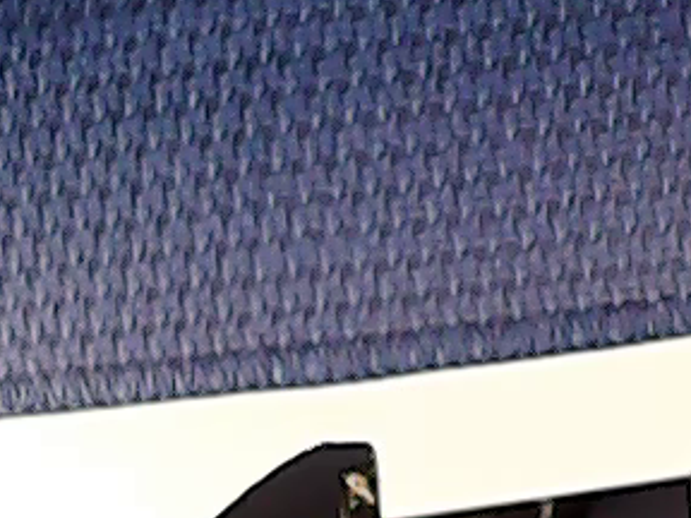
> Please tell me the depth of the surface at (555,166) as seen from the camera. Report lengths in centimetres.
40.0
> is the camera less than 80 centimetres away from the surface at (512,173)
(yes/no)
Yes.
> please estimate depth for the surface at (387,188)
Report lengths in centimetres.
40.9
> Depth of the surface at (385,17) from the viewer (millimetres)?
404
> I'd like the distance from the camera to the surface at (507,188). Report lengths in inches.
15.9
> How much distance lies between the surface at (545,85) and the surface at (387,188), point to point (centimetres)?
4.9
